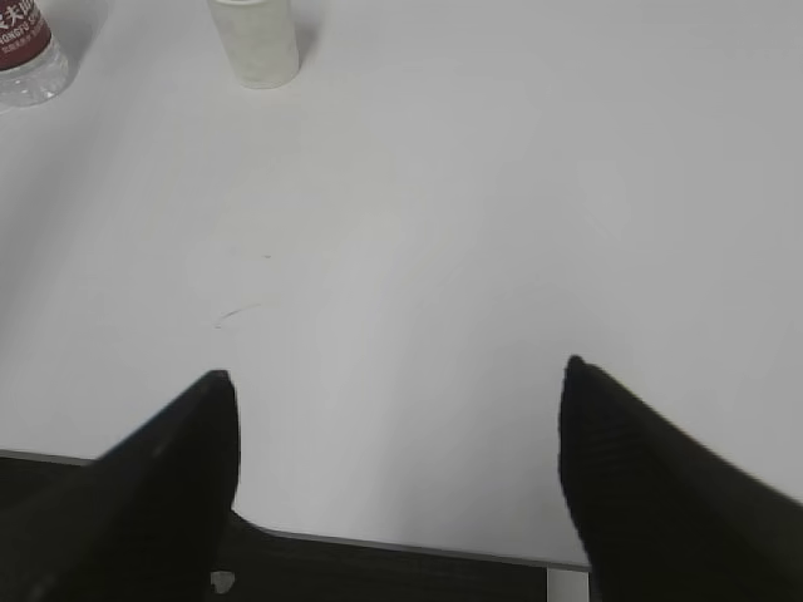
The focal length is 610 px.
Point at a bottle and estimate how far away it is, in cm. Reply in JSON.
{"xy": [255, 28], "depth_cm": 44.0}
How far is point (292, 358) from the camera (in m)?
0.358
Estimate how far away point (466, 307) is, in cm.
37.4
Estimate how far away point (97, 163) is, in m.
0.446
